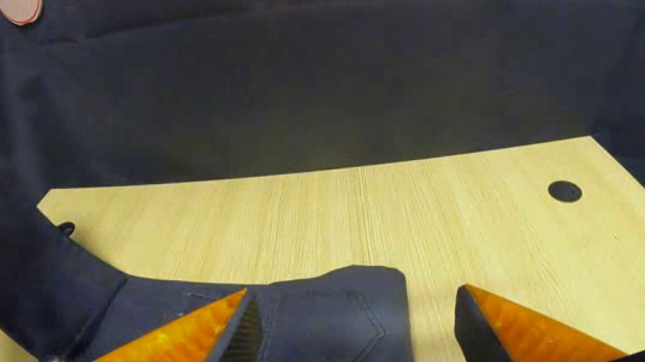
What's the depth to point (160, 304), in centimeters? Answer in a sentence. I'd say 44.2cm.
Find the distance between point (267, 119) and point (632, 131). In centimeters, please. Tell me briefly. Roughly 70.6cm in a straight line.
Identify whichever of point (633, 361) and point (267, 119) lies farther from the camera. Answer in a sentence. I think point (267, 119).
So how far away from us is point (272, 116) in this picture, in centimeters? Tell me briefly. 59.2cm, roughly.
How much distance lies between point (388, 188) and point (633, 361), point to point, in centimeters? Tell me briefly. ~54.2cm
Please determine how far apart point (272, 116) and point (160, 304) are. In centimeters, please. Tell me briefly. Estimated: 35.5cm.
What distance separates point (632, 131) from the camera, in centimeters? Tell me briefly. Roughly 59.2cm.
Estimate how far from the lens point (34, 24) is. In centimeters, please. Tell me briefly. Estimated at 47.4cm.
